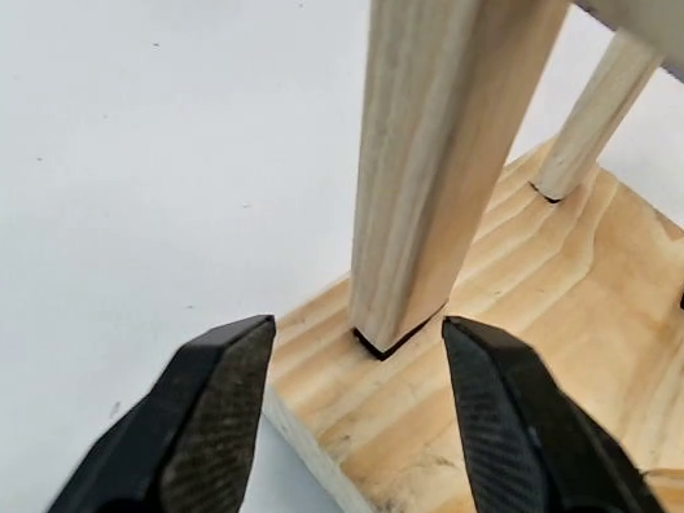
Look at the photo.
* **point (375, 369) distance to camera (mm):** 124
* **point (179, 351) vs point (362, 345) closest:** point (179, 351)
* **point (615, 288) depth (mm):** 178
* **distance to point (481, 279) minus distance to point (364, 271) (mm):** 59
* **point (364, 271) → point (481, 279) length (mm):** 79
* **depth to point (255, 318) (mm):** 93
